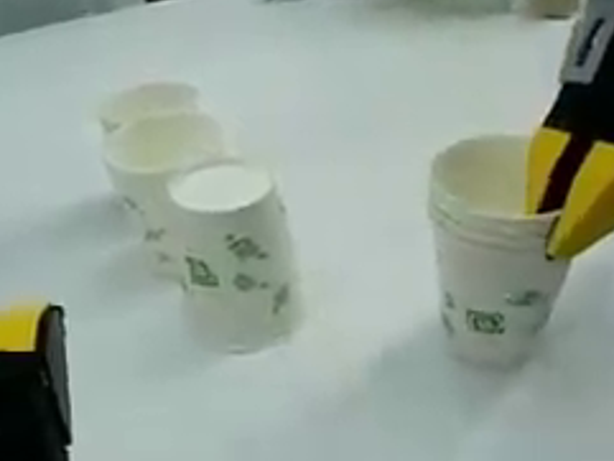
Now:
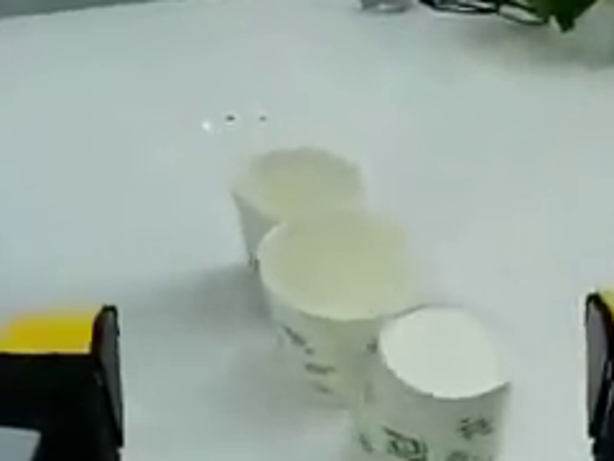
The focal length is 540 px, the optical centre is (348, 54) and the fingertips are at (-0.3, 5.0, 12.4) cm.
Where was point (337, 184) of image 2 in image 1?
[201, 128]
